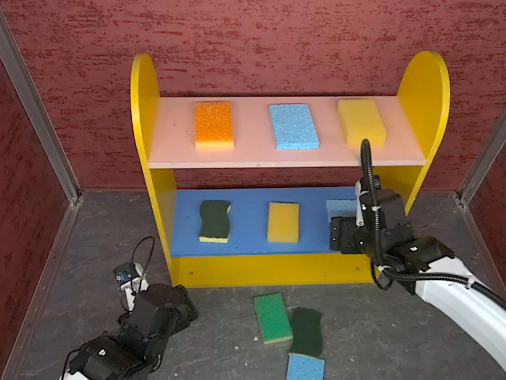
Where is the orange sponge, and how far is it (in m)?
(214, 127), 0.746 m
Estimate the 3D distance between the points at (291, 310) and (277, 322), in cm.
5.0
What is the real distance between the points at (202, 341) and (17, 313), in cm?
46.8
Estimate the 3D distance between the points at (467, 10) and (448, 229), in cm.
56.1
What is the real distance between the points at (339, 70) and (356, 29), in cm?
9.7
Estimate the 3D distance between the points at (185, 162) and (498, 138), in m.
0.868
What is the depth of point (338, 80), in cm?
97.3
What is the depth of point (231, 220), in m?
0.982
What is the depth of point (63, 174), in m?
1.196
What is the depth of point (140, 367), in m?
0.557
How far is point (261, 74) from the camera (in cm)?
96.9
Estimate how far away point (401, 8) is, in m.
0.849
